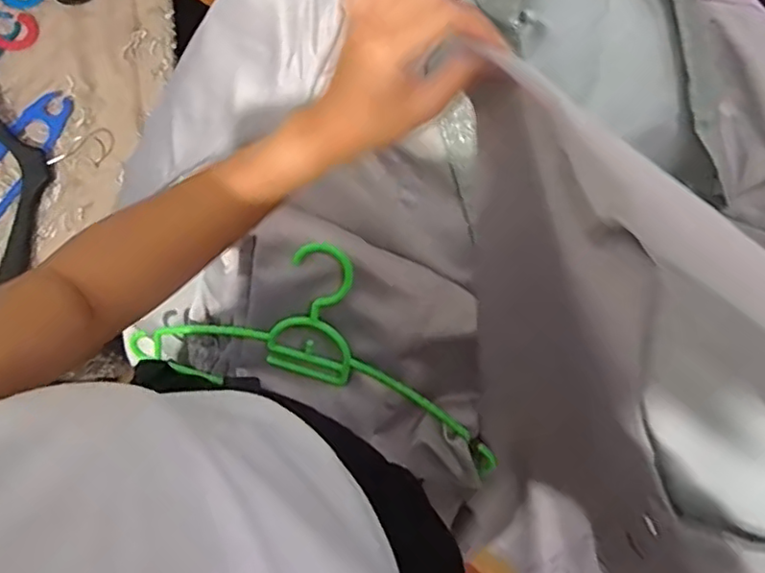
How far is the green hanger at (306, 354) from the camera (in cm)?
57.7
